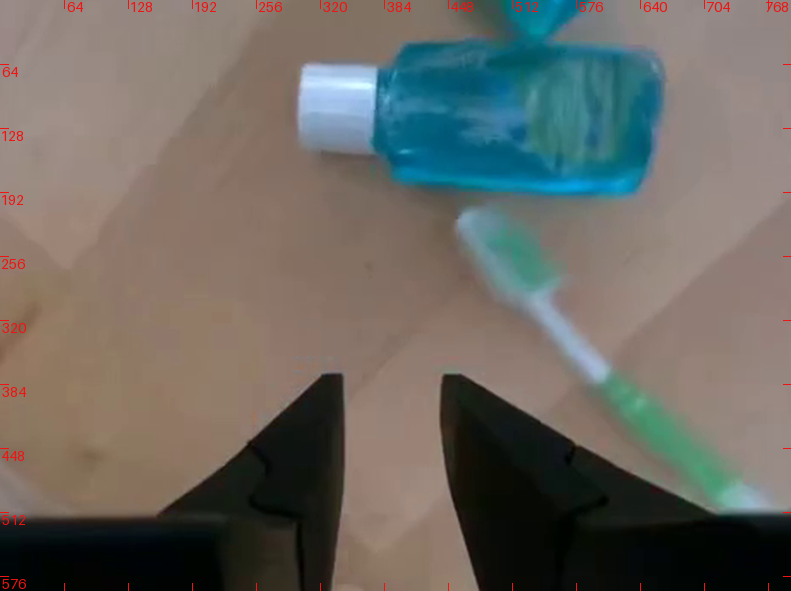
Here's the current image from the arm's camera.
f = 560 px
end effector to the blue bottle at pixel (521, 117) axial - 1.8in
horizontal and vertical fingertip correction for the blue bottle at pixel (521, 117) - right by 1.2in, up by 2.0in
